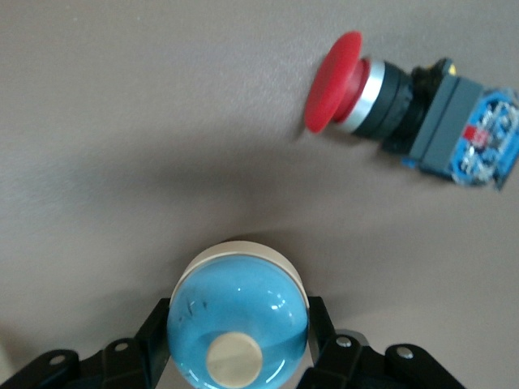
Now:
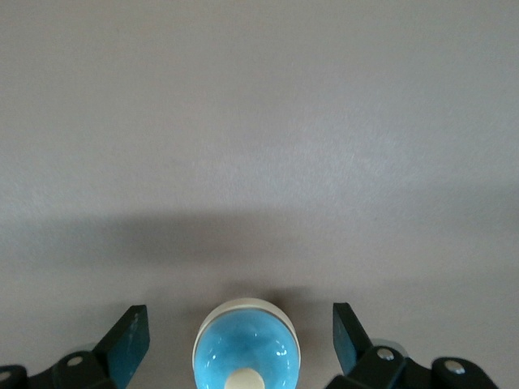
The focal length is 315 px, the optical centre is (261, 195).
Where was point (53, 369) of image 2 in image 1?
on the gripper
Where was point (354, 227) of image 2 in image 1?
[7, 214]
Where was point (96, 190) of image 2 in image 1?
out of view
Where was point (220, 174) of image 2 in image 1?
out of view
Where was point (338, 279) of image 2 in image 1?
[16, 279]
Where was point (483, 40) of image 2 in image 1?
out of view
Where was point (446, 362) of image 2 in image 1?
on the gripper
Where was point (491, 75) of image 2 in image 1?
out of view
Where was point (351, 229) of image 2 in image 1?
[5, 218]
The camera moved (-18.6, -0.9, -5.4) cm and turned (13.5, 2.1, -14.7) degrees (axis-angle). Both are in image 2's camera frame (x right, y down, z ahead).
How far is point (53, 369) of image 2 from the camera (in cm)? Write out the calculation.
Same point in image 1: it moves with the camera, so can't triangulate
Estimated depth ≈ 10.0 cm
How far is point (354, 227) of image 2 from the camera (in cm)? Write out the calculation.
Same point in image 1: (7, 214)
Lens distortion: small
Without the rotation = (7, 214) rotated by (-13.5, -2.1, 14.7) degrees = (-23, 220)
Parallax in x = -23 − 354 = -377 px
Pixels from centre = -23 − 261 = -284 px
Depth = (focal length × move right − pixels from centre × move ahead) ÷ parallax = (315 × (-18.6) − (-284) × (-5.4)) ÷ (-377) = (-5859 − 1533.6) ÷ (-377) = -7392.6 ÷ (-377) = 19.6 cm
